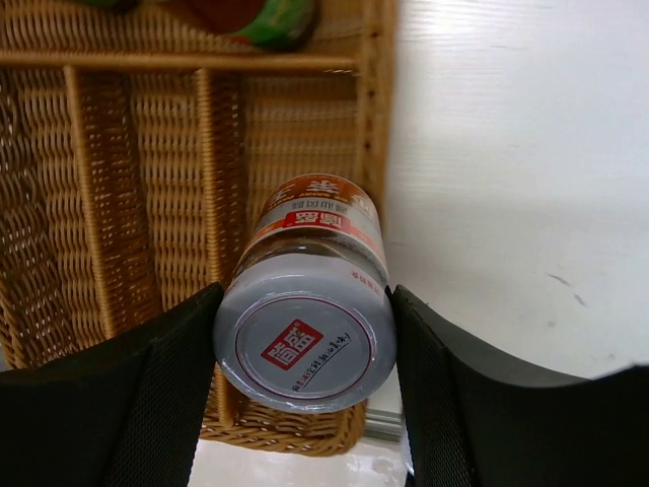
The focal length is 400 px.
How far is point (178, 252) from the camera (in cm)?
32.0
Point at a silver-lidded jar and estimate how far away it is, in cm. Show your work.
Pixel: (309, 339)
Edge pixels: (220, 306), (387, 284)
Span in the image = sqrt((387 - 220)^2 + (306 - 284)^2) = 168 px
Actual span: about 5.6 cm
Depth = focal length * actual span / span in the image = 400 * 5.6 / 168 = 13.3 cm
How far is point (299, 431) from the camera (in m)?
0.302
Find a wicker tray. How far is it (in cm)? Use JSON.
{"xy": [101, 202], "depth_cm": 26.6}
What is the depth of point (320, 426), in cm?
30.3
